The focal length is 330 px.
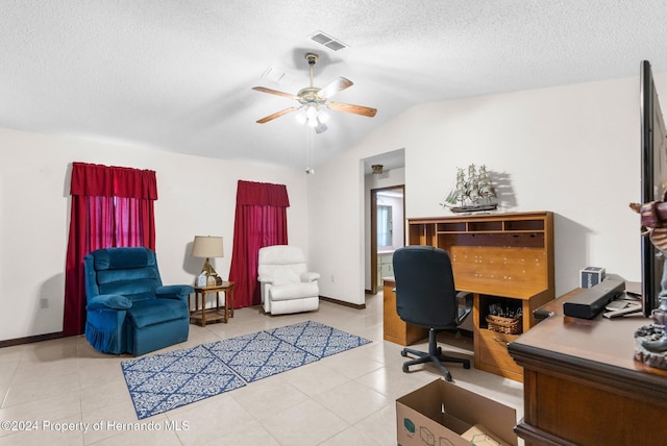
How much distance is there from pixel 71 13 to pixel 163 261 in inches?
127

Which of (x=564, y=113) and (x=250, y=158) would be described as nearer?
(x=564, y=113)

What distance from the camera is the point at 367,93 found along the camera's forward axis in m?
3.66

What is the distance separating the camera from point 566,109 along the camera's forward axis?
3.07 m

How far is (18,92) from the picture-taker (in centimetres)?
300

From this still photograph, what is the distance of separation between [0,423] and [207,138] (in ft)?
11.2

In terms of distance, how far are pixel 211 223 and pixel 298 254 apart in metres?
1.48

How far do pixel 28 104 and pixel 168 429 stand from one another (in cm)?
334

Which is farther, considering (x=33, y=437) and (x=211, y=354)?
(x=211, y=354)

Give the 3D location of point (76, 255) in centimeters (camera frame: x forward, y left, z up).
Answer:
(396, 311, -40)

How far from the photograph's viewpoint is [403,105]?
418 cm

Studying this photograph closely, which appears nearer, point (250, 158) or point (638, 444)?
point (638, 444)

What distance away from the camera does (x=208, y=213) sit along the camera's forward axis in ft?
16.8

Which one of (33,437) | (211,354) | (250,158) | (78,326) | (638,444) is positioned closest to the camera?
(638,444)

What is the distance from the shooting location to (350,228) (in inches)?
208

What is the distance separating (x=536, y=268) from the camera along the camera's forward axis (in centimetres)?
317

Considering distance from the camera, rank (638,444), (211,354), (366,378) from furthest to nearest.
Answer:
(211,354)
(366,378)
(638,444)

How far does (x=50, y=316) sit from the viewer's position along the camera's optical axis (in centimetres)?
385

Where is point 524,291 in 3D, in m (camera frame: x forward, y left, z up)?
(2.98, -1.74, -0.62)

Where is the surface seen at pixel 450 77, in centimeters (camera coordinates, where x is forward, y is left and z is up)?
(321, -115, 142)

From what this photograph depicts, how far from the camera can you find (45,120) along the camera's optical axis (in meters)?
3.53

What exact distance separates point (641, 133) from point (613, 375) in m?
0.54

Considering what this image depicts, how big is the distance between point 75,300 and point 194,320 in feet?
4.52
